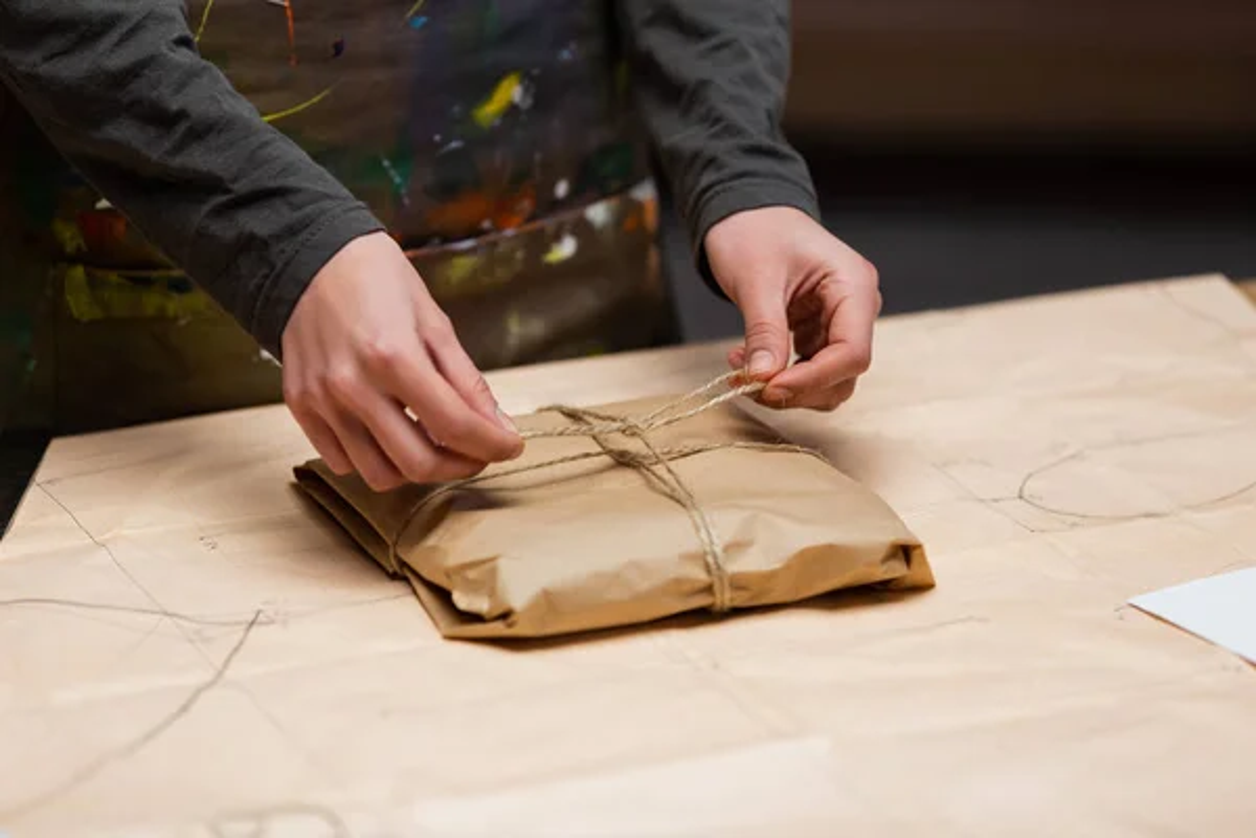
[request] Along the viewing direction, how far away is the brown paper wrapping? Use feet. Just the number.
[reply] 4.4
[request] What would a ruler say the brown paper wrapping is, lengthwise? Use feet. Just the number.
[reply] 1.0
